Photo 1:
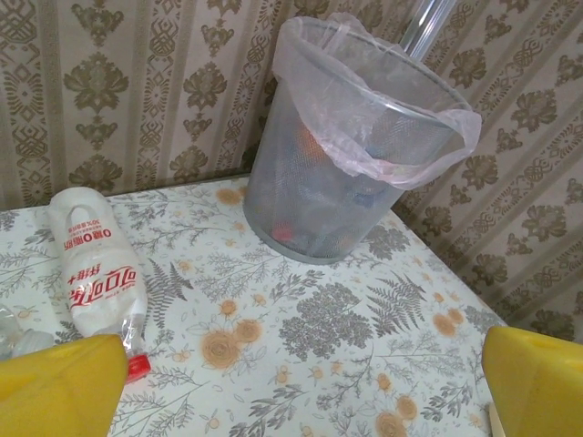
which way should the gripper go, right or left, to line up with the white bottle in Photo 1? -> Left.
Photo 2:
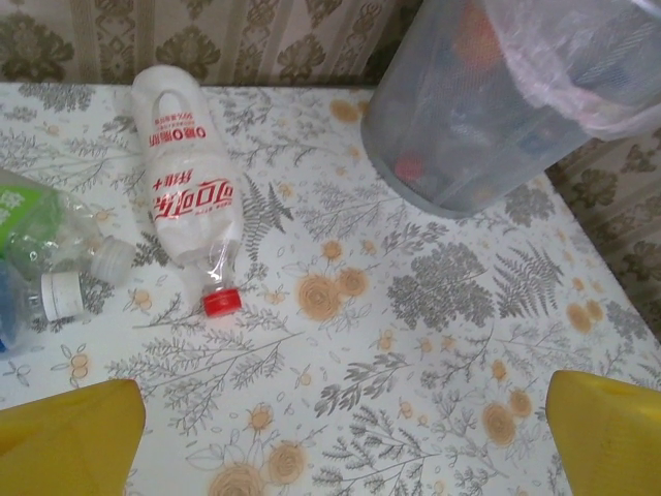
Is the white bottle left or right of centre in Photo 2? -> Left.
